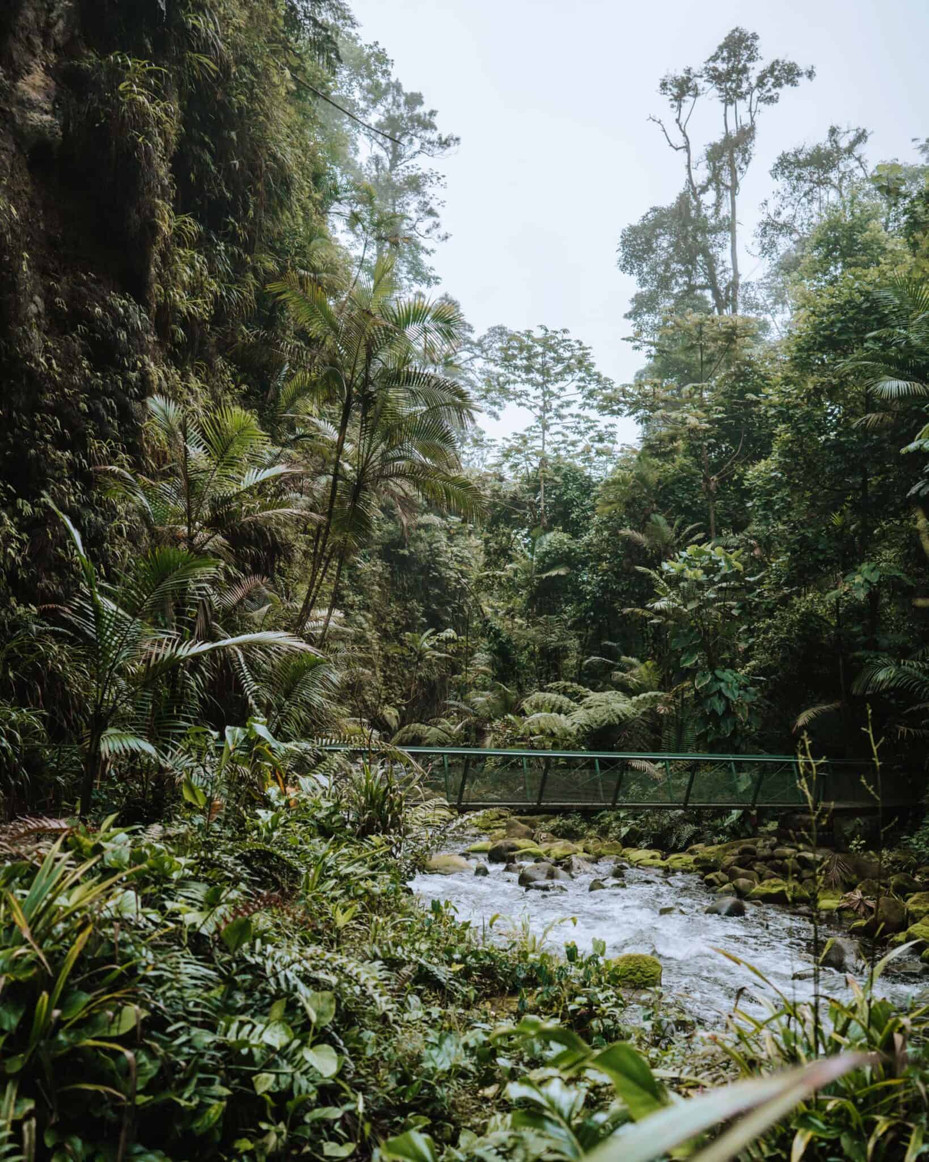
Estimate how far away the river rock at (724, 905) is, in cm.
583.2
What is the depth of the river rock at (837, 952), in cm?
469.1
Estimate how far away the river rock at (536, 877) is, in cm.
639.1
